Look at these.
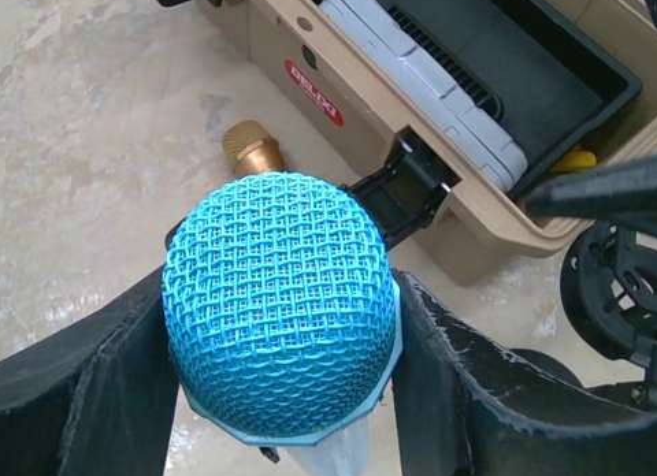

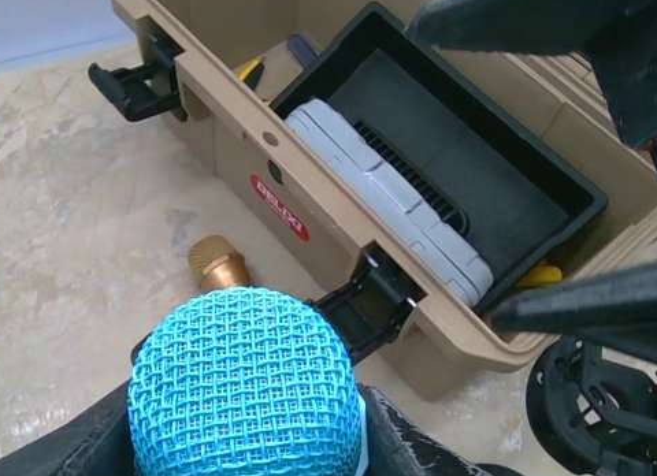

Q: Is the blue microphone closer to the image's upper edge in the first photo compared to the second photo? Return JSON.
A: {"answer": "yes"}
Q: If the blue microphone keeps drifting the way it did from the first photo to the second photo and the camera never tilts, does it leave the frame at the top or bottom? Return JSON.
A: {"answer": "bottom"}
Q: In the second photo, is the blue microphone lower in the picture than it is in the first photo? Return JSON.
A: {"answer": "yes"}
